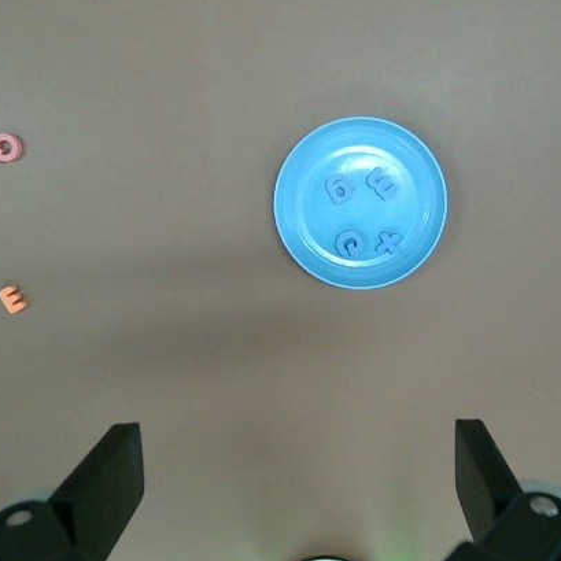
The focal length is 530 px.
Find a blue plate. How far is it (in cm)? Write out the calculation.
Pixel: (360, 206)
Edges: (275, 203), (446, 203)
Span in the image = 446 - 275 = 171 px
Real span ~ 19.6 cm
Distance from the camera = focal length * real span / span in the image = 530 * 19.6 / 171 = 60.7 cm
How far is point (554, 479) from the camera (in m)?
0.677
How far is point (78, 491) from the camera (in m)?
0.114
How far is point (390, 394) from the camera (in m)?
0.664
